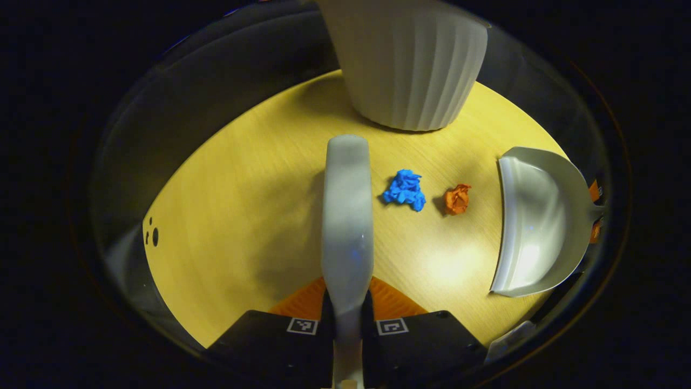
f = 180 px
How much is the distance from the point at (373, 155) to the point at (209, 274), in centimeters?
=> It comes to 30 centimeters.
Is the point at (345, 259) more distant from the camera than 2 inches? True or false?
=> true
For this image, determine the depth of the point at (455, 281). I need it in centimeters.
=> About 14 centimeters.
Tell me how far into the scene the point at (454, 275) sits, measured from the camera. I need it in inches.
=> Somewhere near 6 inches.
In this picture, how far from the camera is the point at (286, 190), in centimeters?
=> About 20 centimeters from the camera.
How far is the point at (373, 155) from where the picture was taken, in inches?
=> Maybe 8 inches.
